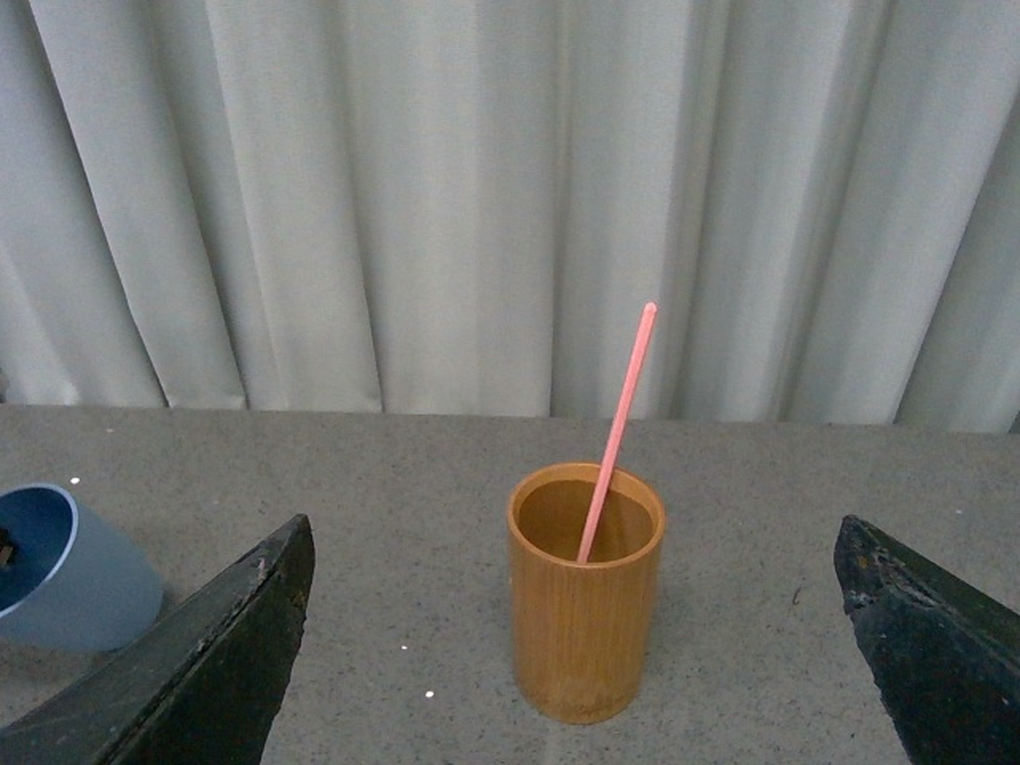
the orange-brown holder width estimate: 0.075 m
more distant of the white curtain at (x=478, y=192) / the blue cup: the white curtain
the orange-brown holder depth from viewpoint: 0.318 m
